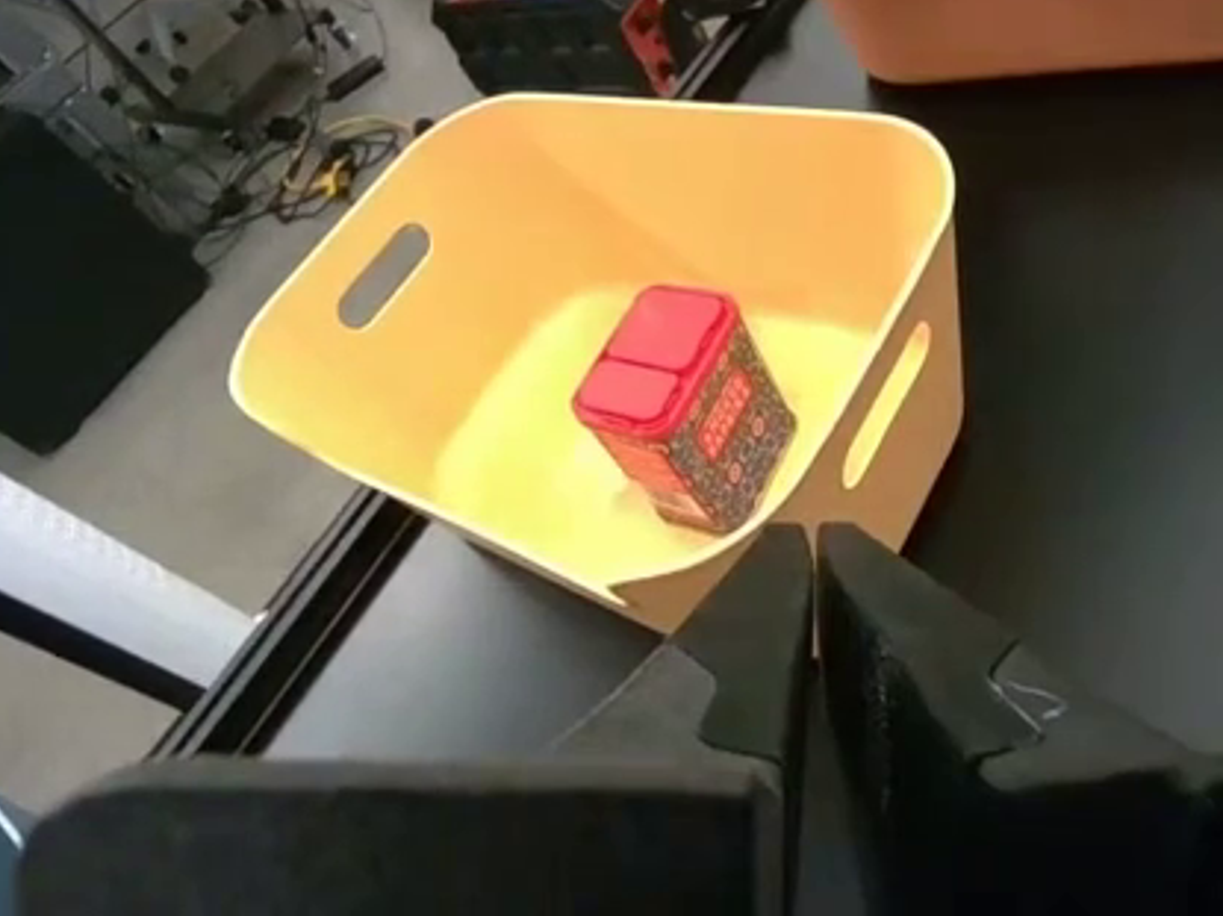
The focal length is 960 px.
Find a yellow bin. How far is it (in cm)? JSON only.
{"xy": [582, 198], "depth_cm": 46.4}
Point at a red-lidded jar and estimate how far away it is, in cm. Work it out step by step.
Position in the image: (679, 402)
Opposite edges: (623, 466), (757, 350)
Span in pixels = sqrt((757 - 623)^2 + (466 - 350)^2) = 177 px
True span: about 6.8 cm
Depth = focal length * true span / span in pixels = 960 * 6.8 / 177 = 36.9 cm
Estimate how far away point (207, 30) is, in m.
3.16
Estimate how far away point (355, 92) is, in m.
2.74
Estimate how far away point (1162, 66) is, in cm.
46.9
